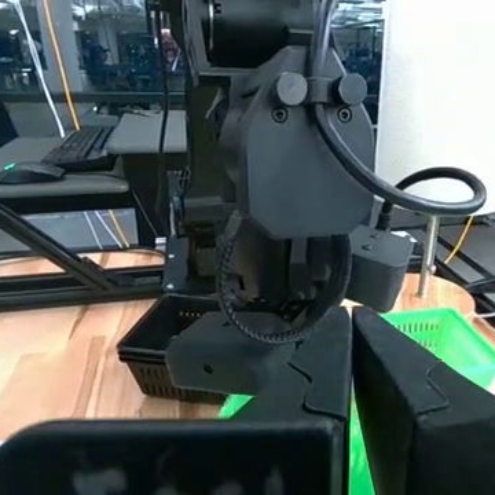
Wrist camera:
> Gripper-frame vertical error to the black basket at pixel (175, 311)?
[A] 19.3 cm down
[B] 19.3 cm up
[A] 19.3 cm down
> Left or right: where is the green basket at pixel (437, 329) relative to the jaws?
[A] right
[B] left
[A] right
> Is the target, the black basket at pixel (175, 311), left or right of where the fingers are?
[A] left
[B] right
[A] left
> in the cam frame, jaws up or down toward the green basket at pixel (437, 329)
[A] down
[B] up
[A] down
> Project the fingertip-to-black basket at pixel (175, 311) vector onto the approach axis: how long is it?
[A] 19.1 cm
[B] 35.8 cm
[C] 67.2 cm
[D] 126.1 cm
[B] 35.8 cm
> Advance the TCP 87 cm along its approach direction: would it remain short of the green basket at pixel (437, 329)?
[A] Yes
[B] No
[B] No
